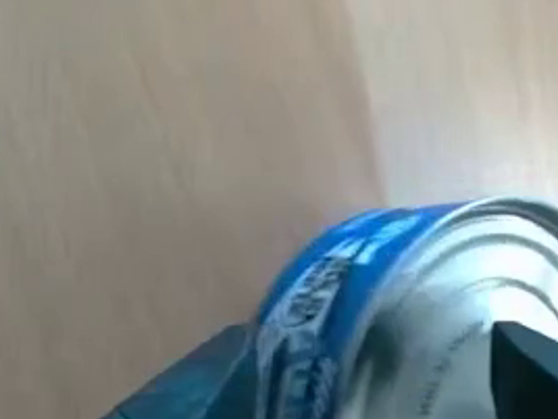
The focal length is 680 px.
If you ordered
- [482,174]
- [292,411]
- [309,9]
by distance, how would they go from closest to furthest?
[292,411] → [309,9] → [482,174]

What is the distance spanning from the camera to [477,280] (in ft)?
0.370

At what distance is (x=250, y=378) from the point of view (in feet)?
0.307

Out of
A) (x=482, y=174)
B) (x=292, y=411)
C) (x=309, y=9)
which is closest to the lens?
(x=292, y=411)

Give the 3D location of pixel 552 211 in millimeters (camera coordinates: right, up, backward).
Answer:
(51, 0, -123)

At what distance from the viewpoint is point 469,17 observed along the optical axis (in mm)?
168

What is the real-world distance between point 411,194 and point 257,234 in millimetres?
42

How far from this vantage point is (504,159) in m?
0.173

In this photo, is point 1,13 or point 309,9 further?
point 309,9

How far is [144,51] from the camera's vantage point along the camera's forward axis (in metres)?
0.121

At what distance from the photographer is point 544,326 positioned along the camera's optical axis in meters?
0.121

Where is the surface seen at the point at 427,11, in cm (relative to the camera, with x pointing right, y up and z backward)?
(3.5, 4.7, -16.0)

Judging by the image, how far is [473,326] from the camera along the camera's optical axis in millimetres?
112

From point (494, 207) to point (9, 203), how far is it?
0.080 m

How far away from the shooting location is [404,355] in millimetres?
105

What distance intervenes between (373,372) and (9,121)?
0.068 m

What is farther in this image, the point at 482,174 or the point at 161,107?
the point at 482,174

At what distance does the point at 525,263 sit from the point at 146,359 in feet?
0.227

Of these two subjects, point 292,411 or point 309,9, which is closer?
point 292,411

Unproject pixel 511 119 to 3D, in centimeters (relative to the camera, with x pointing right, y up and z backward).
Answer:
(6.1, 2.3, -17.5)

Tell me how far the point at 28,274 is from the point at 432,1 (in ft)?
0.361

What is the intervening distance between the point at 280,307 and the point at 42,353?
40mm

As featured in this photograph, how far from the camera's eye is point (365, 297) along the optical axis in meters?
0.103
